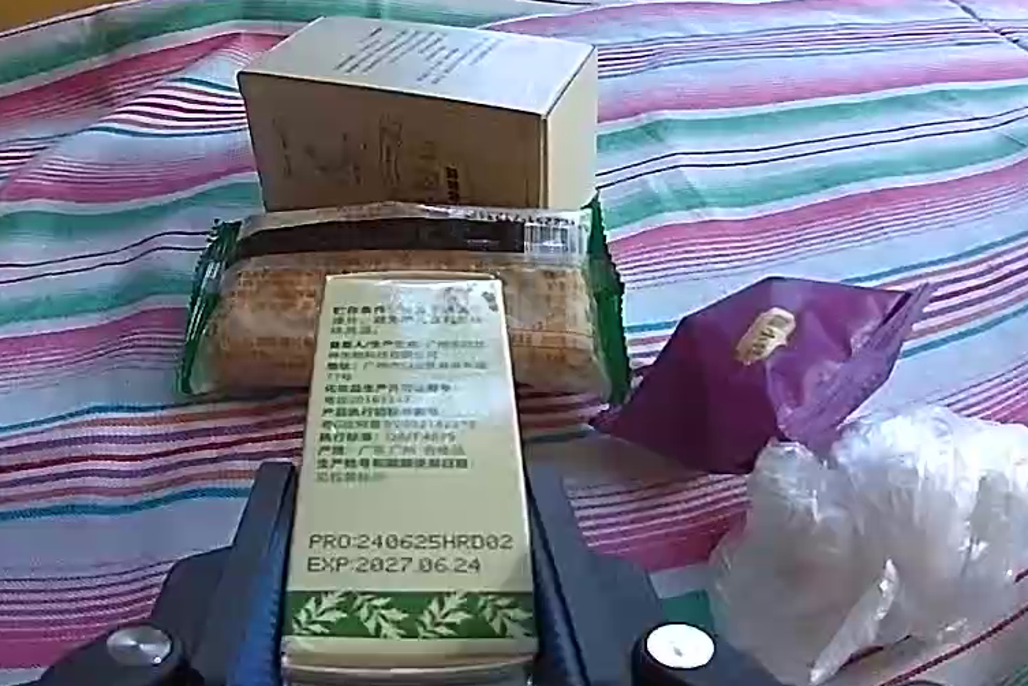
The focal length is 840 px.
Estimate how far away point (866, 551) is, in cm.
11.1
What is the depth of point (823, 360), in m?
0.141
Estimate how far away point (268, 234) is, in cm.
21.0
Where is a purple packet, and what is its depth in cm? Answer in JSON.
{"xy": [782, 358], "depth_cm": 14.1}
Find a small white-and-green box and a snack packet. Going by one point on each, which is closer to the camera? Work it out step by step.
Small white-and-green box: at (411, 599), depth ≈ 9.3 cm
Snack packet: at (260, 278), depth ≈ 20.0 cm
Depths: 9.3 < 20.0
Answer: small white-and-green box
